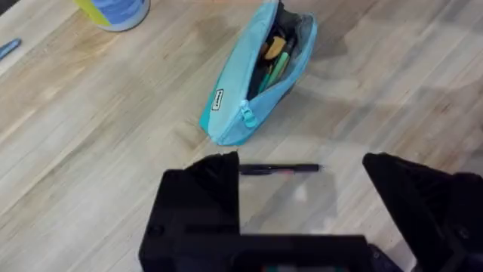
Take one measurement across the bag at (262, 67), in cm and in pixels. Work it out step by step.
Physical size ≈ 23.2 cm
Edges: (215, 142), (297, 14)
Apparent size = √((297 - 215)² + (142 - 14)²) = 152 px
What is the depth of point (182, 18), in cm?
47.1
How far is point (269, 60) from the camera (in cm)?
42.7
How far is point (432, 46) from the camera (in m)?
0.462
